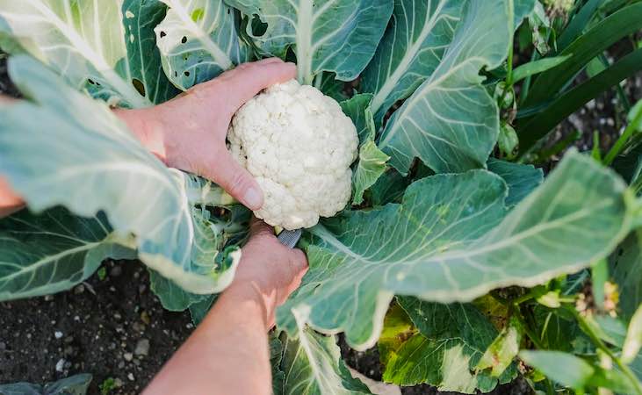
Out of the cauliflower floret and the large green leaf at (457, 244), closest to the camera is the large green leaf.
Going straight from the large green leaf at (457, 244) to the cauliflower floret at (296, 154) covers 0.242 metres.
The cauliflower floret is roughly 0.154 metres across.
